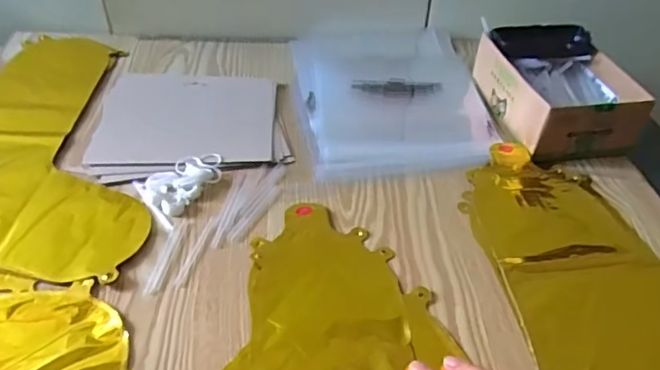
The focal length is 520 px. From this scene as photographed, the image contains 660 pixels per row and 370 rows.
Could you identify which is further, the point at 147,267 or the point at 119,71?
the point at 119,71

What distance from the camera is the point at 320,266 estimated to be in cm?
45.3

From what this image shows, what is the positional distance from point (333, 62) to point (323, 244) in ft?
1.13

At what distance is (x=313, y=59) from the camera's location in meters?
0.73

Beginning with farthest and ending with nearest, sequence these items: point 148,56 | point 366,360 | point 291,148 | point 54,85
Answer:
point 148,56
point 54,85
point 291,148
point 366,360

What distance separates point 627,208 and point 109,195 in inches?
20.29

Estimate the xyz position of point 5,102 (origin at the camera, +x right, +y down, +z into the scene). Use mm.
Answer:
(-390, -99, 627)

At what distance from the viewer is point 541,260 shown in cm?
46.5

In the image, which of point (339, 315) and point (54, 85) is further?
point (54, 85)

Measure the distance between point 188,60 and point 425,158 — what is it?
0.37m

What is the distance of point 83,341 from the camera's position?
390 millimetres

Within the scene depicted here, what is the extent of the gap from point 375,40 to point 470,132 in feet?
0.88

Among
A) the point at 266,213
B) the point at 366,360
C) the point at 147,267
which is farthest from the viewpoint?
the point at 266,213

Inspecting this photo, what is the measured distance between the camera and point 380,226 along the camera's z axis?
0.50 meters

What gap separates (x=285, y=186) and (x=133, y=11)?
408 mm

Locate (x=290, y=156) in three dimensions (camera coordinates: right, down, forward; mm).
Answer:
(-43, -31, 569)

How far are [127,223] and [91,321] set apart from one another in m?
0.11

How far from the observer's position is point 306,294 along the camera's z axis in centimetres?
42.8

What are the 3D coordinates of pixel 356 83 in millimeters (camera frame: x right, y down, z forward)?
(35, -133, 683)

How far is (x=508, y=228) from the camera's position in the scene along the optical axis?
1.628 ft

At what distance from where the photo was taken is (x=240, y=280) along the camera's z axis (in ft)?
1.44

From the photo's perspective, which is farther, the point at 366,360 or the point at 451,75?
the point at 451,75

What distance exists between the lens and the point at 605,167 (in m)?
0.58
